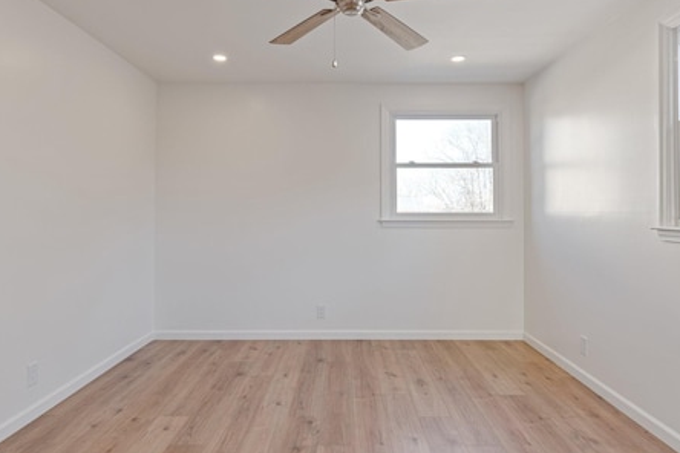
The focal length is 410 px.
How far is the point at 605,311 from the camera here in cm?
269

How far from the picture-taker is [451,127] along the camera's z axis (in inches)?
158

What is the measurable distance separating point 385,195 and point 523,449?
2.38 m

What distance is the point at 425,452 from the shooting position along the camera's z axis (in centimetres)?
210

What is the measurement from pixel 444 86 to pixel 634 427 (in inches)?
119

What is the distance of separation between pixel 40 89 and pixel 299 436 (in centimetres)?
255

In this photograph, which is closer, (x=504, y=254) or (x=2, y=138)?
(x=2, y=138)

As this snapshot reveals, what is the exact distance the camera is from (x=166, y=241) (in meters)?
3.93

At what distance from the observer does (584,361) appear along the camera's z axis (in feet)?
9.59

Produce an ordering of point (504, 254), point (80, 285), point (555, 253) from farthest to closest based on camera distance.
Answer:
point (504, 254), point (555, 253), point (80, 285)

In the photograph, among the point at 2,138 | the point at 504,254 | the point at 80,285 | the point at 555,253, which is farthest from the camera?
the point at 504,254

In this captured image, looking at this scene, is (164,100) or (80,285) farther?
(164,100)

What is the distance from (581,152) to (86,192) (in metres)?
3.60

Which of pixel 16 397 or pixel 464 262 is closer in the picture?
pixel 16 397

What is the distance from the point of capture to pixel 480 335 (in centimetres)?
395

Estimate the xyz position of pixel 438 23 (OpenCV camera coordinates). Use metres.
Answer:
(0.65, -1.34, 2.66)

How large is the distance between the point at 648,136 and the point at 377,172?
213cm

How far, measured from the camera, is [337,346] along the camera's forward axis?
3.76 metres

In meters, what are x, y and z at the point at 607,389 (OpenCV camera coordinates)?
(1.71, 1.04, 2.65)

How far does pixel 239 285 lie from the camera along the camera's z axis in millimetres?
3942

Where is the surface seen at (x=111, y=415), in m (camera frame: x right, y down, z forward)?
(-1.39, 1.14, 2.48)

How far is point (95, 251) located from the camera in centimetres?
302

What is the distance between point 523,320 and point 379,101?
2.53 m
